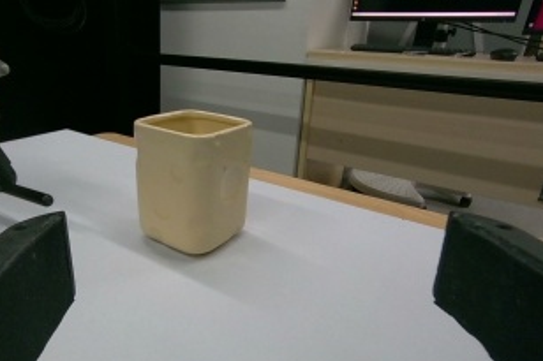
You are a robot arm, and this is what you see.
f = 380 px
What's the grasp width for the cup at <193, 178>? about 9.7 centimeters
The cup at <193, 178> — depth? about 29.5 centimeters
